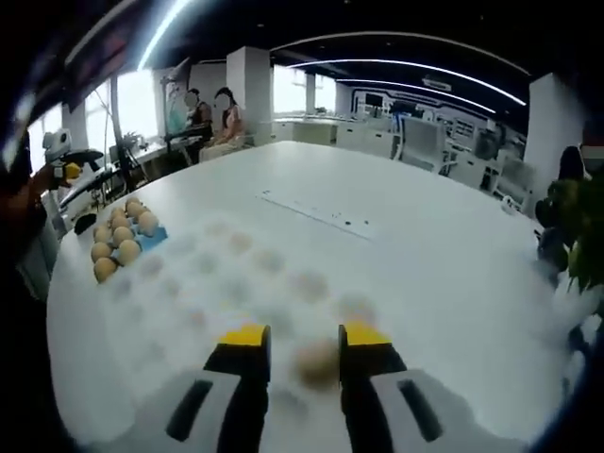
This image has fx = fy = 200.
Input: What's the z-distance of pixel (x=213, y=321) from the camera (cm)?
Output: About 15.5 centimetres
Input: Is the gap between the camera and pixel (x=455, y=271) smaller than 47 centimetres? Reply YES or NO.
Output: YES
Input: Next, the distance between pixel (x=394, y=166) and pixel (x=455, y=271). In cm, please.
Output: About 52.7 centimetres
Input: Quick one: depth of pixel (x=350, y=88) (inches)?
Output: About 217.9 inches
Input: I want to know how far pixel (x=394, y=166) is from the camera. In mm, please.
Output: About 648 millimetres
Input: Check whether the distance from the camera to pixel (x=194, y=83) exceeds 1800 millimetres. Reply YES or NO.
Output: YES
